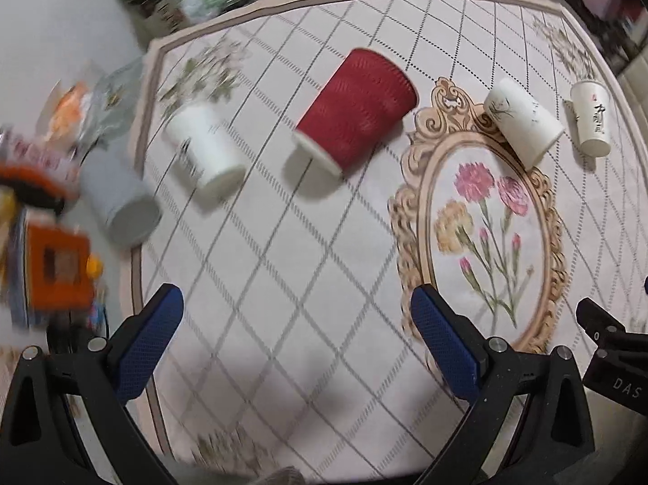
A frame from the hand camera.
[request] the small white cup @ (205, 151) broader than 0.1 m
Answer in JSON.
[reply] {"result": false}
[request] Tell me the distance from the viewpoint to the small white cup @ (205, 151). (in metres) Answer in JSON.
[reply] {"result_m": 0.255}
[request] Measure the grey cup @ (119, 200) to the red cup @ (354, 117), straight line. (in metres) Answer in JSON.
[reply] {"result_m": 0.245}
